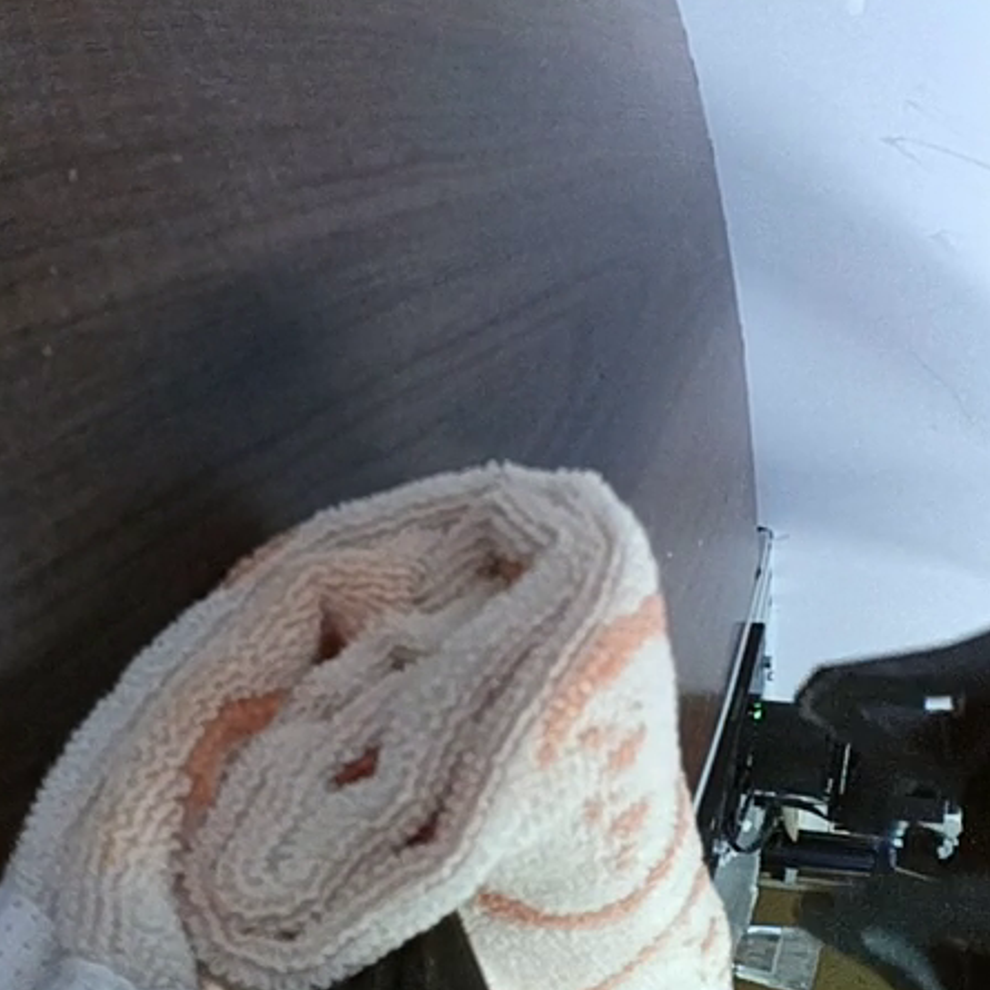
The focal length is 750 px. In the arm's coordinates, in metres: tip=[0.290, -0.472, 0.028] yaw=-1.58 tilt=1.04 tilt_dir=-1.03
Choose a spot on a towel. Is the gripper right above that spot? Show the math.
Towel: pixel (408, 724)
Going straight down, the gripper lands at: (398, 913)
Offset right in the image ≈ -0.021 m
Offset up in the image ≈ 0.033 m
Image right, in the arm's axes = (cos(yaw), sin(yaw)) = (cos(-1.58), sin(-1.58)) = (-0.009, -1.000)
Image up, in the arm's axes = (-sin(yaw), cos(yaw)) = (1.000, -0.009)
Move = offset right × image right + offset up × image up = -0.021 × (-0.009, -1.000) + 0.033 × (1.000, -0.009) = (0.033, 0.021) m
New position = tip + move = (0.290, -0.472) + (0.033, 0.021) = (0.323, -0.451) m
Distance to move = √(0.033² + 0.021²) = 0.039 m
Lined up (within 0.02 m)? 0.039 ≥ 0.02, so no
